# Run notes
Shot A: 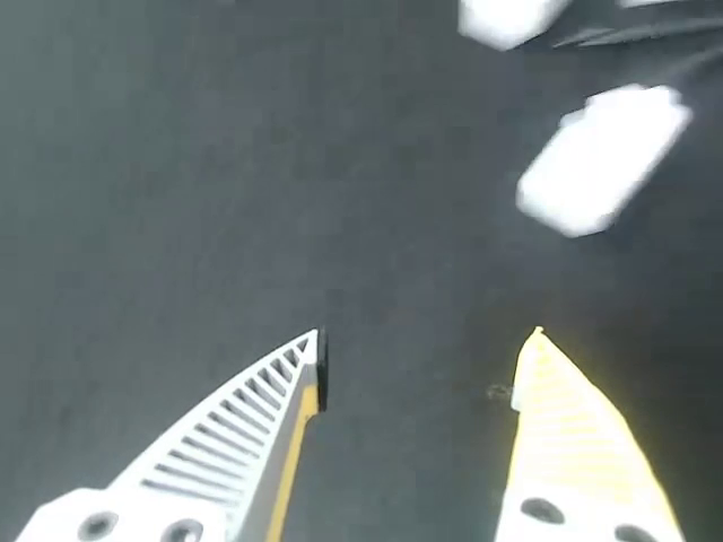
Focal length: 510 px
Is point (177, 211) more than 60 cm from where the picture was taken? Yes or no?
No.
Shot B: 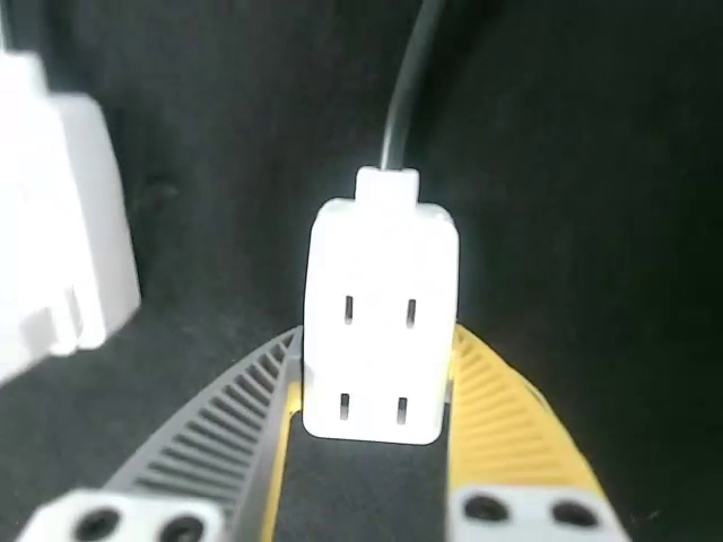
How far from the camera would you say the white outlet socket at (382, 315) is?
10.3 cm.
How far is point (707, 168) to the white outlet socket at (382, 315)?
7.5 cm.
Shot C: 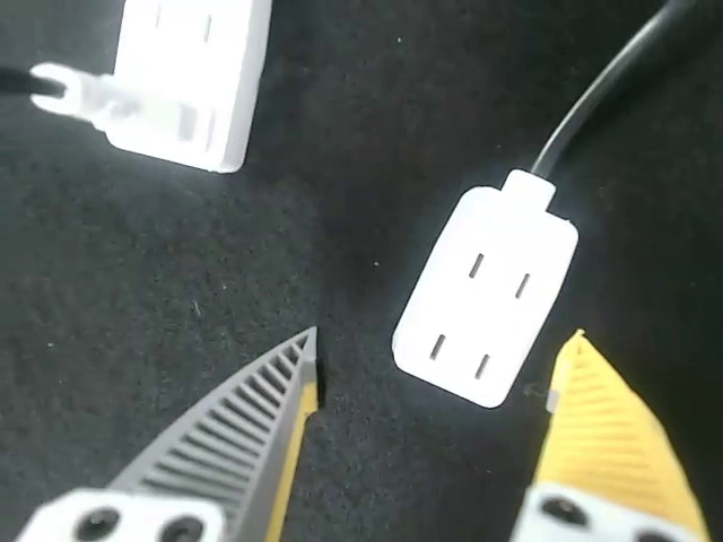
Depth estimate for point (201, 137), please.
11.9 cm.
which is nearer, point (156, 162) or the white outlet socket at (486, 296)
The white outlet socket at (486, 296).
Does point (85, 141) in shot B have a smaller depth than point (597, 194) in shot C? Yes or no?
Yes.
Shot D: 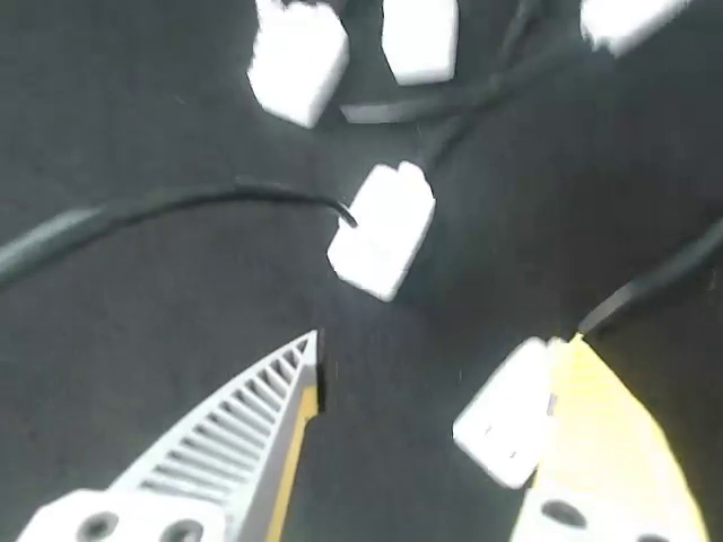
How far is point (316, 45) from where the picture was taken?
25.5 cm.
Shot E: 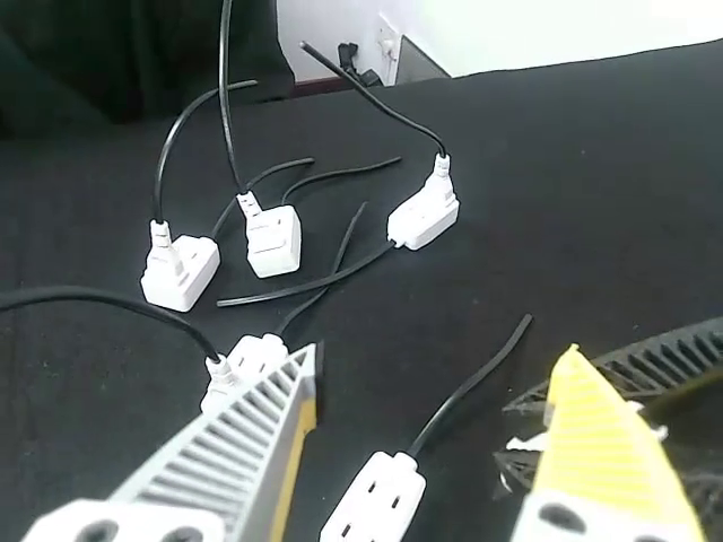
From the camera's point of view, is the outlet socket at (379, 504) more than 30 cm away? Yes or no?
No.
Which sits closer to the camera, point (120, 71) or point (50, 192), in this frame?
Point (50, 192).
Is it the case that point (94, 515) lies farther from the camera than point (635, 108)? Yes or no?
No.
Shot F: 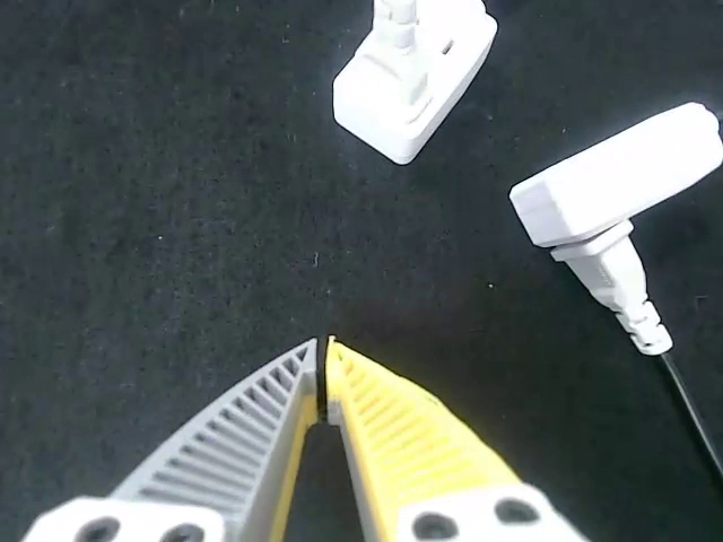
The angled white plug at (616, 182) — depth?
11.9 cm.
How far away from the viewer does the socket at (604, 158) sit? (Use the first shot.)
19.3 cm.
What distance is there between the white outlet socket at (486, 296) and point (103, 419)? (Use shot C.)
11.7 cm.
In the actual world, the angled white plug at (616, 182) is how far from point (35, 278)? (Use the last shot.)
15.6 cm.
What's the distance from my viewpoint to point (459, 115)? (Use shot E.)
46.9 cm.
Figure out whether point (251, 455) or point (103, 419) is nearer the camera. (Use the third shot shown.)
Point (251, 455).
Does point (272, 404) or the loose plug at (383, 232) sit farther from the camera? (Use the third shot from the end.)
The loose plug at (383, 232).
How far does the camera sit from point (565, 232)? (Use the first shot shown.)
20.7 cm.
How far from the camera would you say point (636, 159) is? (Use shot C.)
13.6 cm.
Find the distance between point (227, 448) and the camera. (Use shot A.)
8.9 cm.
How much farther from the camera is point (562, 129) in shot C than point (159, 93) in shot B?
3.1 cm.
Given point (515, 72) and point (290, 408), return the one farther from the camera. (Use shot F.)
Point (515, 72).
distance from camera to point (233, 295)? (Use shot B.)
12.1 cm.
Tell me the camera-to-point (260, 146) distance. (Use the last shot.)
16.0 cm.
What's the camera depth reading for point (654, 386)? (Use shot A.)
18.1 cm.
